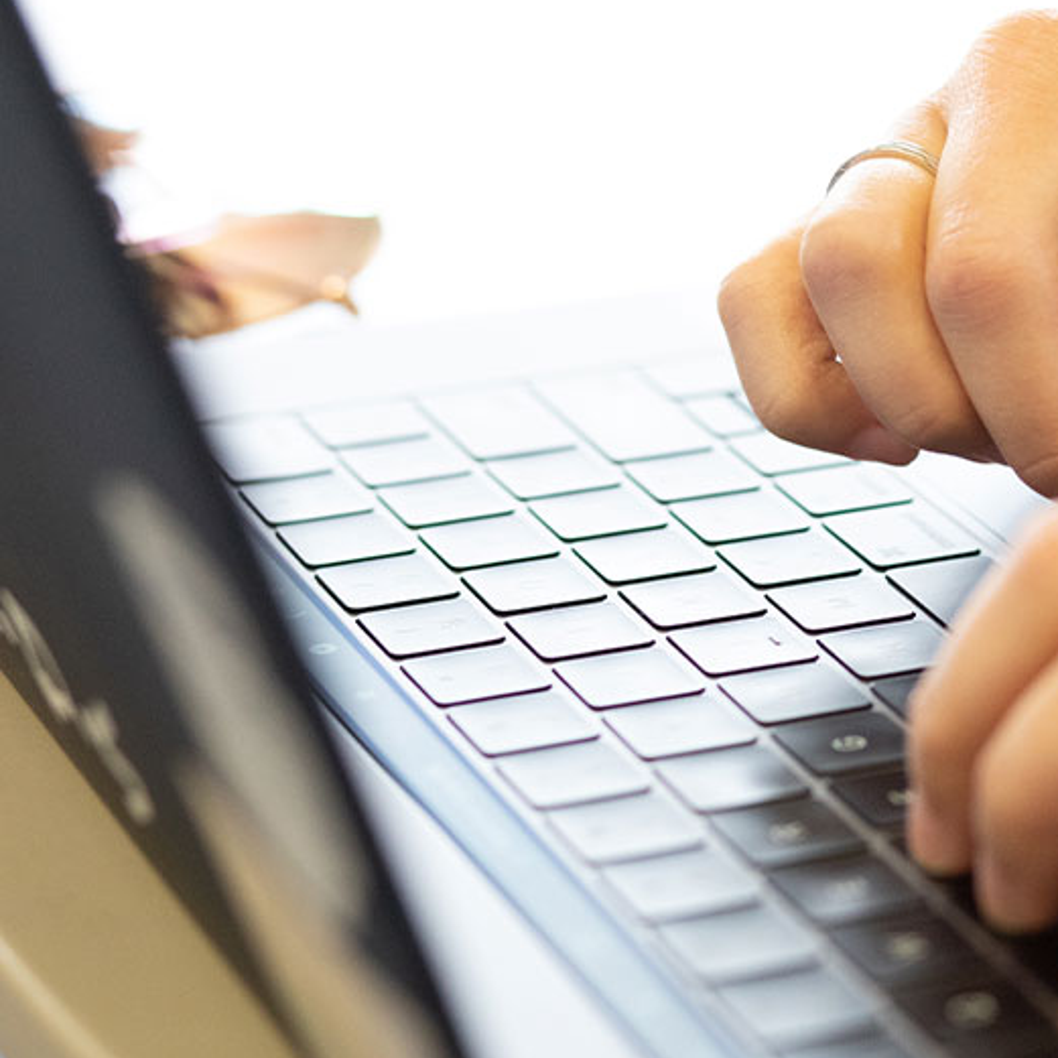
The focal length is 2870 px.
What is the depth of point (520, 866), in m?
0.320
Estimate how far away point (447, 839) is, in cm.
32.6
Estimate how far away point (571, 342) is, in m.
0.462
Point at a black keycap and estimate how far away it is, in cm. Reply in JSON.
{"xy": [624, 415], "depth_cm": 43.6}
